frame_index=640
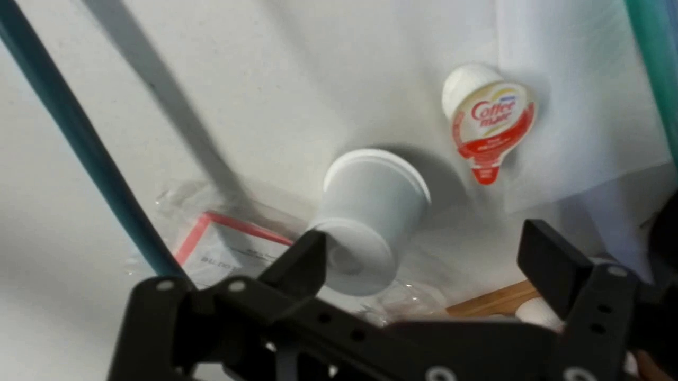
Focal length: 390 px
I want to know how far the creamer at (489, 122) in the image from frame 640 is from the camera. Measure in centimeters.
15.2

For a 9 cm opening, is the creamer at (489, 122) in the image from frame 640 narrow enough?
Yep.

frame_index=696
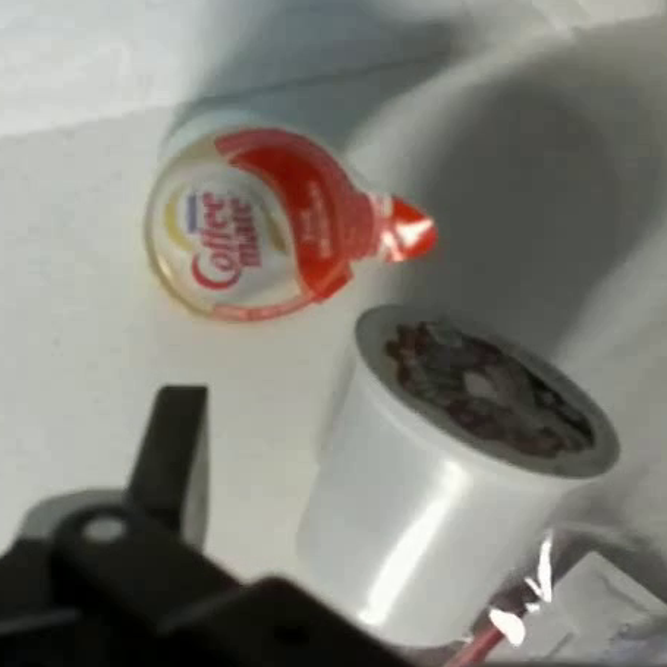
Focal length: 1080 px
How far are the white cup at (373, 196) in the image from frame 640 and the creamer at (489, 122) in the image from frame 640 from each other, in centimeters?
5.4

